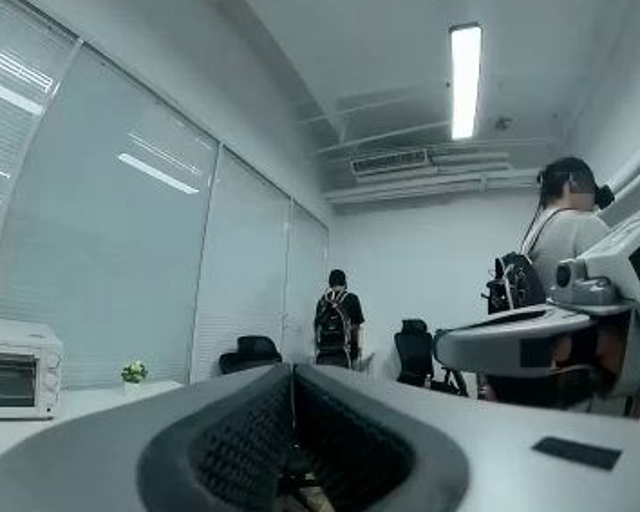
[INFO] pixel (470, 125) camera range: 7ft
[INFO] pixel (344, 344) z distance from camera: 7ft
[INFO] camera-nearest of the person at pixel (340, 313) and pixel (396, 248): the person at pixel (340, 313)
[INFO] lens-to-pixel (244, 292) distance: 6ft
